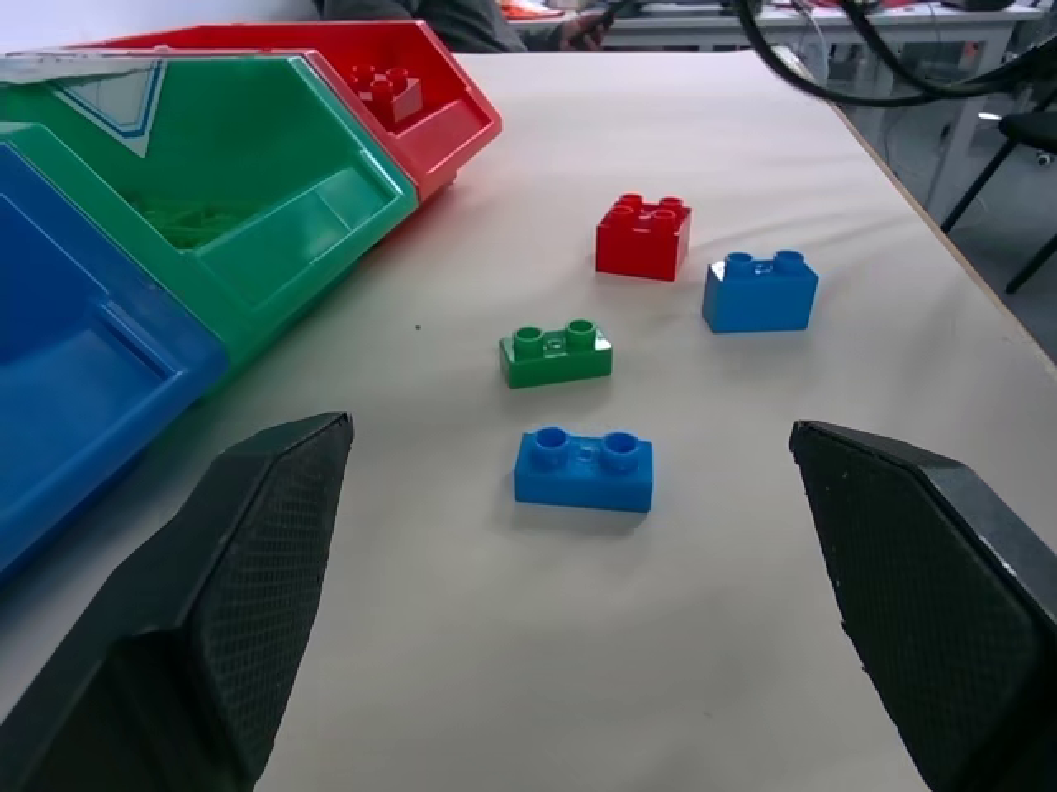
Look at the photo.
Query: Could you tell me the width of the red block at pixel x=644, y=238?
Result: ~0.036 m
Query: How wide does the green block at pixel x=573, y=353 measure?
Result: ~0.016 m
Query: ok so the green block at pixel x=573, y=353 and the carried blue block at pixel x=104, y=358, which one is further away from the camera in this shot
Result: The green block
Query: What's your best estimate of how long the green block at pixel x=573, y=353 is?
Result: ~0.034 m
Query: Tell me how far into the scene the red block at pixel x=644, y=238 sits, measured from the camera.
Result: ~0.252 m
